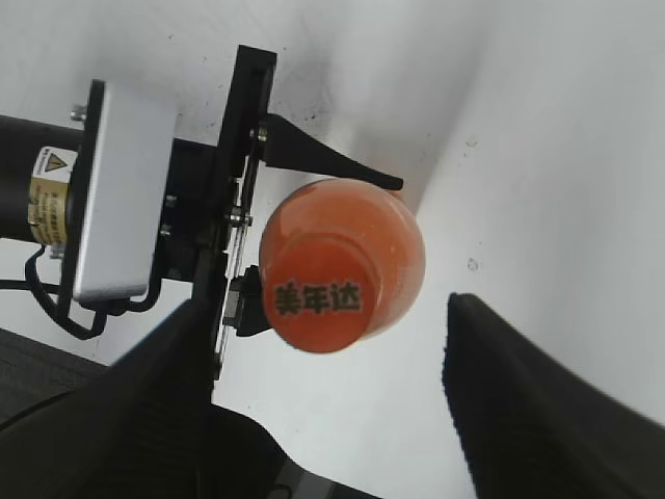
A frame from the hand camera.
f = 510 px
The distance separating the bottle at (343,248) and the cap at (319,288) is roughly 0.012 meters.
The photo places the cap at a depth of 0.128 meters.
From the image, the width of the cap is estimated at 0.029 meters.
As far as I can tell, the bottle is 0.130 meters from the camera.
